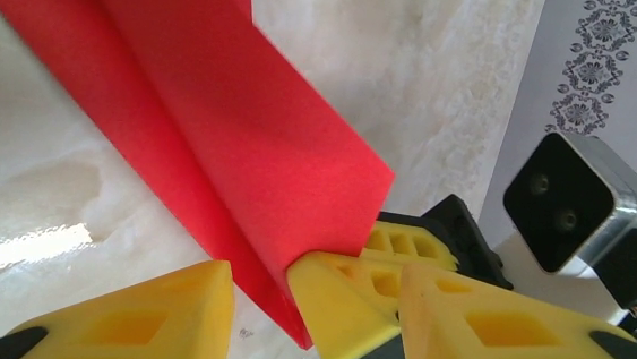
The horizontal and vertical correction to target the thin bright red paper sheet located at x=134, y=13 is four centimetres left and five centimetres up.
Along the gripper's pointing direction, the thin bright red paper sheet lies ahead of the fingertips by four centimetres.
